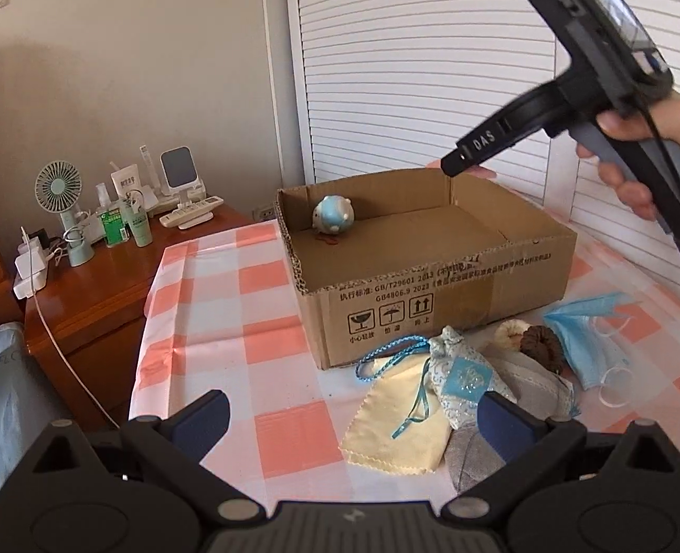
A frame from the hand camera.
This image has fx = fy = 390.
<question>How long would a straight line from the spot at pixel (x=261, y=302) to the spot at pixel (x=179, y=406) be? Report lengths in centimetres. No need to be exact.</question>
<answer>Roughly 14cm</answer>
<question>In this image, which is closer: the spot at pixel (x=179, y=406) or the spot at pixel (x=157, y=469)?</question>
<answer>The spot at pixel (x=157, y=469)</answer>
<question>How far is the spot at pixel (x=261, y=302) from where the picture was taken? Report lengths in centimetres. No need to be exact.</question>
<answer>Roughly 39cm</answer>
<question>what is distance of the spot at pixel (x=628, y=190) to the camera
Report lengths in centimetres. No need to be exact.</question>
<answer>Roughly 18cm</answer>
<question>How far is the spot at pixel (x=140, y=280) from me, looking through this camera? Report lengths in centimetres. No need to be exact.</question>
<answer>Roughly 57cm</answer>
